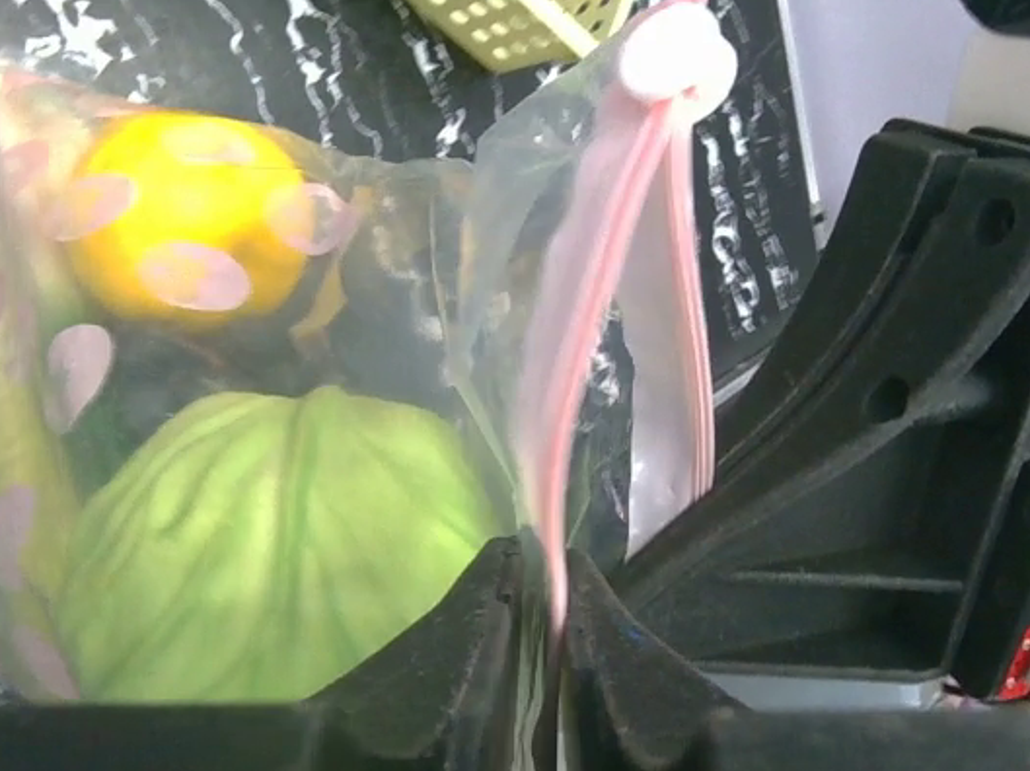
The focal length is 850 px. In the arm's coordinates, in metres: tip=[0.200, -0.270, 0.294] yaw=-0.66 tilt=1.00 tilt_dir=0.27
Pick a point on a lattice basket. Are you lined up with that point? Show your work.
Lattice basket: at (518, 22)
Spot straight below the gripper: (89, 434)
Offset right in the image ≈ 0.178 m
Offset up in the image ≈ 0.189 m
Image right, in the arm's axes = (cos(yaw), sin(yaw)) = (cos(-0.66), sin(-0.66)) = (0.790, -0.613)
Image up, in the arm's axes = (-sin(yaw), cos(yaw)) = (0.613, 0.790)
Move = offset right × image right + offset up × image up = 0.178 × (0.790, -0.613) + 0.189 × (0.613, 0.790) = (0.256, 0.040) m
Target = tip + move = (0.200, -0.270) + (0.256, 0.040) = (0.456, -0.230) m
Distance to move = √(0.256² + 0.040²) = 0.259 m
Lined up (within 0.02 m)? 0.259 ≥ 0.02, so no
